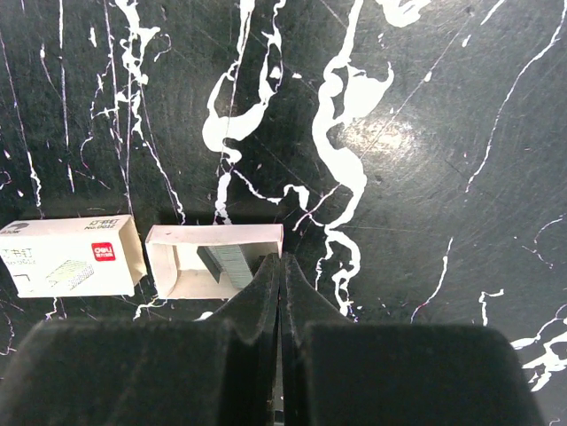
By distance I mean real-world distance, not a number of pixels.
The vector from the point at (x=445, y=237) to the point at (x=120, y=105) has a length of 14.0 cm.
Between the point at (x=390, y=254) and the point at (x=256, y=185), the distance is 6.7 cm.
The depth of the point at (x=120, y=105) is 12.3 cm.
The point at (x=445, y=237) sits 15.0 cm from the camera.
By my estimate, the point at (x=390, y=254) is 15.5 cm from the camera.
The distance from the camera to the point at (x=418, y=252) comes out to 15.5 cm.
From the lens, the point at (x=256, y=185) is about 13.9 cm away.
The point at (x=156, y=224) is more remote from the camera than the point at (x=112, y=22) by 3.5 cm.
